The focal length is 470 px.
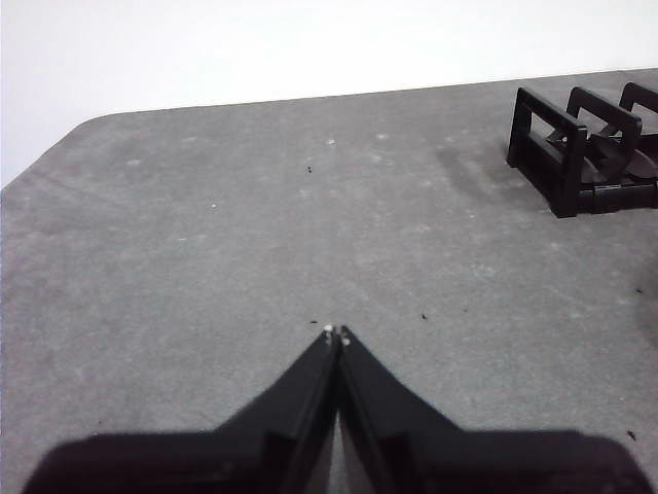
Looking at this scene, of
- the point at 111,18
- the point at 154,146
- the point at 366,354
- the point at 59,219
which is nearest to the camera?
the point at 366,354

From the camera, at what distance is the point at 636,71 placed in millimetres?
754

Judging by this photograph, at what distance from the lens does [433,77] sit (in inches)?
29.78

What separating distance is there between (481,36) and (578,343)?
595 millimetres

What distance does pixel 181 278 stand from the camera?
1.185 ft

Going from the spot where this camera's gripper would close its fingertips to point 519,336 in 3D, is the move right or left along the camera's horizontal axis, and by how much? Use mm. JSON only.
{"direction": "right", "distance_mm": 113}

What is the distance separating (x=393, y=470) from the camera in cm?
6.5

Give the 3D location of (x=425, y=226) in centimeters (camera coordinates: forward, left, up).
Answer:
(40.3, -7.6, 1.8)

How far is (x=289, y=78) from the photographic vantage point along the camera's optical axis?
73.8 centimetres

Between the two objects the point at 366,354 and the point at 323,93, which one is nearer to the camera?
the point at 366,354

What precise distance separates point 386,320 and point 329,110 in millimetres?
461

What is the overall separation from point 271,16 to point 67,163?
1.153ft

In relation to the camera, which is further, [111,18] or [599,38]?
[599,38]

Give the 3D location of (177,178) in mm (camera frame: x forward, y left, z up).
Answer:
(518, 176, 76)

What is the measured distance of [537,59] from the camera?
755mm

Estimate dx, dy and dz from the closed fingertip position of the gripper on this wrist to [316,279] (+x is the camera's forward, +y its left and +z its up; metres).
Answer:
(0.217, 0.015, 0.003)

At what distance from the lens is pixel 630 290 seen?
316mm

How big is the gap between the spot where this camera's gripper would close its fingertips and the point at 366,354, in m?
0.022

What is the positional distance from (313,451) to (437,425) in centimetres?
2.6

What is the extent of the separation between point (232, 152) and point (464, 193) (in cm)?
28.8

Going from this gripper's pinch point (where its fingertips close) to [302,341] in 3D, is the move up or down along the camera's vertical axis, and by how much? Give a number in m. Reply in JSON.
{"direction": "down", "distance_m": 0.033}

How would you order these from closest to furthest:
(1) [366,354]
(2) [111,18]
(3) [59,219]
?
(1) [366,354] → (3) [59,219] → (2) [111,18]

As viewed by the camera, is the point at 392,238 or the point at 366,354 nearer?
the point at 366,354

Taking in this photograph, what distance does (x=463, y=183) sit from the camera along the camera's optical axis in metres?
0.466

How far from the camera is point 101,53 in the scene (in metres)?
0.694

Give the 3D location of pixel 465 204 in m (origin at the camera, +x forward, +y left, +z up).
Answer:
(0.431, -0.119, 0.040)

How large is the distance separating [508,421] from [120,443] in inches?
8.91
